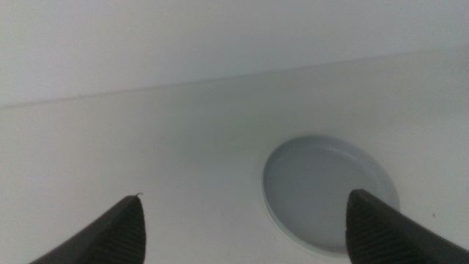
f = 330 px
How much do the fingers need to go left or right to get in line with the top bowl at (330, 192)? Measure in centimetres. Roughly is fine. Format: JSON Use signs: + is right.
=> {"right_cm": 14}
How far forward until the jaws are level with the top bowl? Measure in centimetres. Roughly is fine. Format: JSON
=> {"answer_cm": 32}
